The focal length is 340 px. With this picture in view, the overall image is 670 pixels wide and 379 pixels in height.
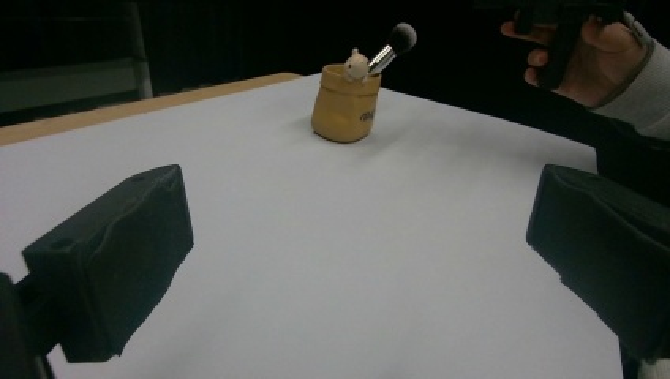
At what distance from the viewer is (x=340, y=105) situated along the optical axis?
1.313 ft

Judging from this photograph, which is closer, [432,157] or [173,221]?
[173,221]

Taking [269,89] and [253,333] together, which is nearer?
[253,333]

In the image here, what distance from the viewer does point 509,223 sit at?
0.314 m

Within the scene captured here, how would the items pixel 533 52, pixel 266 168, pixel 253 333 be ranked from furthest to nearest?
1. pixel 533 52
2. pixel 266 168
3. pixel 253 333

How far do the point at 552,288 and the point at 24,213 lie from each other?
38.5 cm

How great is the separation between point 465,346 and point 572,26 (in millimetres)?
357

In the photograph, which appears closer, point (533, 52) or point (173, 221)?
point (173, 221)

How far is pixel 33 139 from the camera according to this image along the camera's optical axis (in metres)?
0.338

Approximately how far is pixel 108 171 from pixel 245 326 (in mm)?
215

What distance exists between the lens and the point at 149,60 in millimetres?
1730

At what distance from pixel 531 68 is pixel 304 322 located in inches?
16.00

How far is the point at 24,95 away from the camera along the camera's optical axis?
1.408 metres

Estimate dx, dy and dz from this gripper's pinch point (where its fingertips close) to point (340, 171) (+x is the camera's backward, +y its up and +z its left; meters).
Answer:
(-0.250, 0.021, 0.004)

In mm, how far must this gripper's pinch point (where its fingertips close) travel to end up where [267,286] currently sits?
132

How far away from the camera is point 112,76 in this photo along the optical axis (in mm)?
1634

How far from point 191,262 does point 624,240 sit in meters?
0.223

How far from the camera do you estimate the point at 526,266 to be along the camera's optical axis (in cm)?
26.5

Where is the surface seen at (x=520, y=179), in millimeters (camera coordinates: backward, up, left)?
(-399, 12, -217)

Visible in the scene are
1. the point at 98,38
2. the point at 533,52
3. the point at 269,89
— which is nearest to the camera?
the point at 533,52

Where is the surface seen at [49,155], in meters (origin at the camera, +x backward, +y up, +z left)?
(-0.317, 0.032, 0.266)

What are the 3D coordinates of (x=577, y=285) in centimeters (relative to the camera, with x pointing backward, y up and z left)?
(-7.5, -2.1, -5.4)

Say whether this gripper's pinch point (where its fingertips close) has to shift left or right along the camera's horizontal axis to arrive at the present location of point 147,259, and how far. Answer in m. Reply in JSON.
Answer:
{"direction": "left", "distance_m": 0.046}

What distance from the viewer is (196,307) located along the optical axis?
0.197 m

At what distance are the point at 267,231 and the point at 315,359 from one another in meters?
0.110

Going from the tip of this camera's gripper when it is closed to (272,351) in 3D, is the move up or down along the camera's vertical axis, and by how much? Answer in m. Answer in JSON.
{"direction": "down", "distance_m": 0.083}

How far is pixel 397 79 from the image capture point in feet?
3.079
